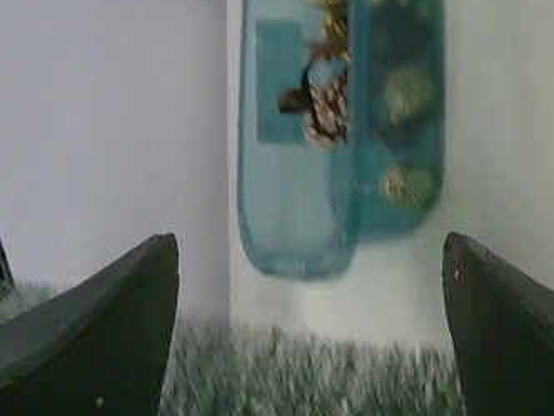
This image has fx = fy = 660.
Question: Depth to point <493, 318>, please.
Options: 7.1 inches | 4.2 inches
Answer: 4.2 inches

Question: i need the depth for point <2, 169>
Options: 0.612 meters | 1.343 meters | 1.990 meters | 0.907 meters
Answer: 0.907 meters

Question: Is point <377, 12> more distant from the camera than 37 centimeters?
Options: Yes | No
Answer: Yes

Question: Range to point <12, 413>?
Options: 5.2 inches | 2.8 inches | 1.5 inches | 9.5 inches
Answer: 2.8 inches

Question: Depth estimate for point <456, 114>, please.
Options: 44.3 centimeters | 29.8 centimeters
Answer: 44.3 centimeters

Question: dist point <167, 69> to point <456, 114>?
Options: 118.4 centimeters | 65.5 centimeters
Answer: 65.5 centimeters

